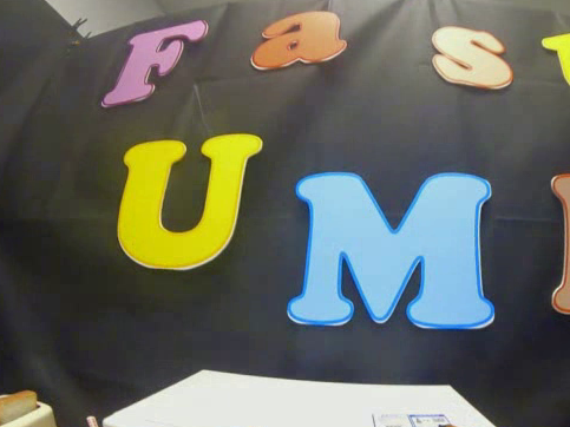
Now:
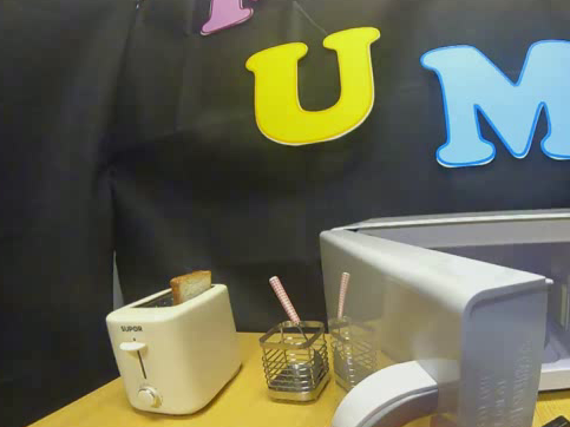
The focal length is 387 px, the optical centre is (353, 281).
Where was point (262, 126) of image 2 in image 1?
[121, 237]
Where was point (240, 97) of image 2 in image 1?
[111, 193]
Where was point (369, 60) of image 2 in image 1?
[242, 178]
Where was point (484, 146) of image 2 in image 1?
[342, 305]
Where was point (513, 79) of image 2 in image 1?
[394, 223]
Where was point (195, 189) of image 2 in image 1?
[51, 285]
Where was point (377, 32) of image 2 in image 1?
[259, 143]
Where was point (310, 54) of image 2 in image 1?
[186, 159]
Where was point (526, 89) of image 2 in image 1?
[406, 237]
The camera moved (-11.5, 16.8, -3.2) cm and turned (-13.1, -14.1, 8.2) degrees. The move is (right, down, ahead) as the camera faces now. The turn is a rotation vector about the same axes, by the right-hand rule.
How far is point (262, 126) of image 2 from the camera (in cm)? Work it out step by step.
Match in image 1: (121, 237)
Lens distortion: too large to triangulate
Estimated depth ~ 74.9 cm
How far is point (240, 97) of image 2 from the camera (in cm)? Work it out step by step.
Match in image 1: (111, 193)
Lens distortion: too large to triangulate
Estimated depth ~ 75.5 cm
